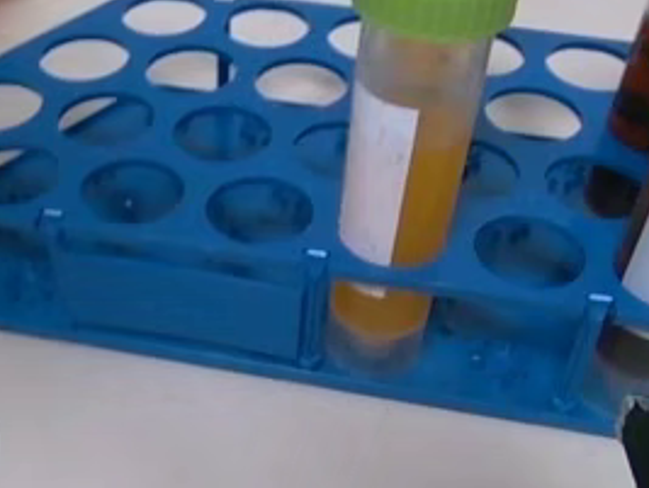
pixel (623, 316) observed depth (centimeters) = 23
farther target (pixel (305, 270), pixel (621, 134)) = pixel (621, 134)
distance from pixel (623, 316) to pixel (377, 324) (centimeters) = 6
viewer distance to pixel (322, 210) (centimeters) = 25
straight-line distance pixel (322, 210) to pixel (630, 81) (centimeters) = 10
